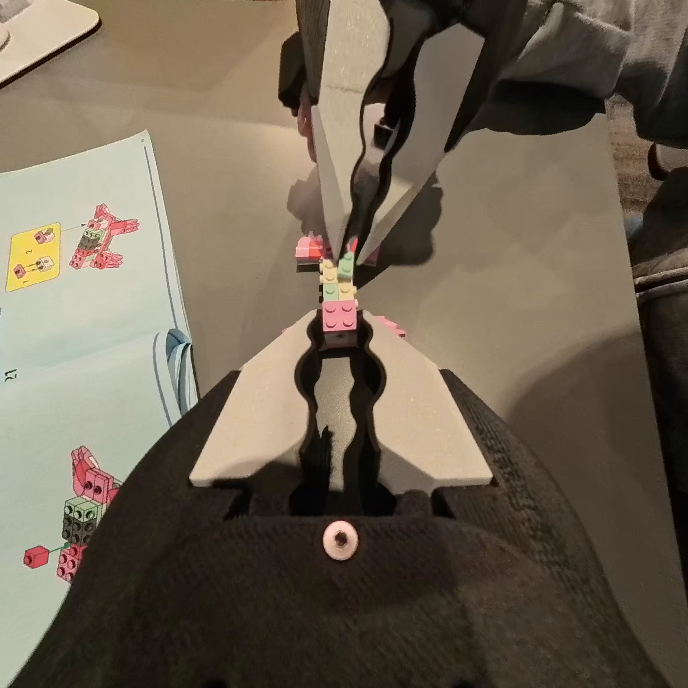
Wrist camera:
Please report the distance between the lens and the grey table at [484, 283]. Give it in meters. Use a full sentence.
The estimated depth of the grey table at [484, 283] from the camera is 0.175 m.
Looking at this photo, what's the depth of the pink square brick at [338, 315]? Give it in meters. Use a full sentence.
In this image, the depth of the pink square brick at [338, 315] is roughly 0.137 m.
Compare the depth of the lego model at [338, 294] and the surface at [487, 466]; which is closer to the camera? Use a full sentence.
Of the lego model at [338, 294] and the surface at [487, 466], the one in front from the camera's view is the surface at [487, 466].
As seen in the photo, which lies farther from the camera: the surface at [231, 615] or the small mint-green plate at [346, 265]? Use a full sentence.
Of the surface at [231, 615] and the small mint-green plate at [346, 265], the one farther from the camera is the small mint-green plate at [346, 265].
Estimate how far the surface at [245, 314] lies from the pink square brick at [338, 315] in the physical scene. Give it in meters. Use a full sentence.
The surface at [245, 314] lies at a distance from the pink square brick at [338, 315] of about 0.066 m.
quick q: the surface at [245, 314] under 0.31 m from the cam? (yes/no)
Yes.
Compared with the surface at [345, 607], is the surface at [555, 304] closer to the camera? (yes/no)
No.
